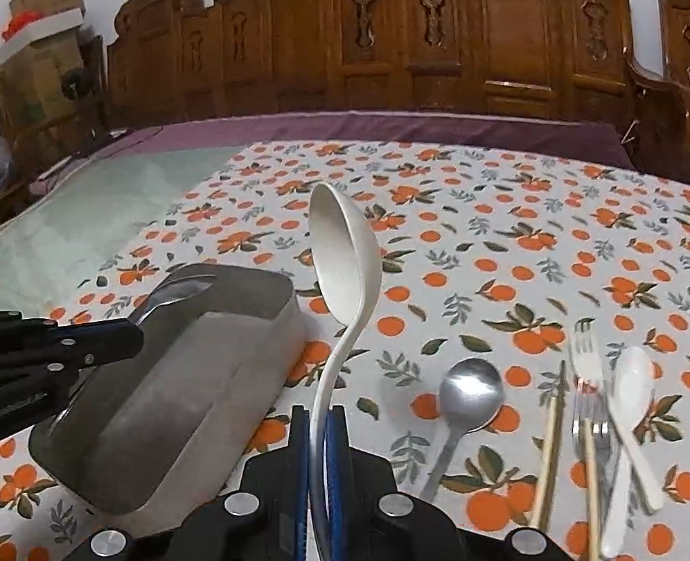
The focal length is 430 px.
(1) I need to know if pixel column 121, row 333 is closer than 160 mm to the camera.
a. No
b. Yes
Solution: a. No
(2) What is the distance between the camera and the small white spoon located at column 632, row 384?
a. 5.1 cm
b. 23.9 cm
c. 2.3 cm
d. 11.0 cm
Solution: b. 23.9 cm
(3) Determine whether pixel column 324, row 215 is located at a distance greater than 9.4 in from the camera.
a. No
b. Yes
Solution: a. No
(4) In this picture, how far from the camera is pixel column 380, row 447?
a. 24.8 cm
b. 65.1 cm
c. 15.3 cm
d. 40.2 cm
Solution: a. 24.8 cm
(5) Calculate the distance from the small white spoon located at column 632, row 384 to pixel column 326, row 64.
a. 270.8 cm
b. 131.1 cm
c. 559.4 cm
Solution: b. 131.1 cm
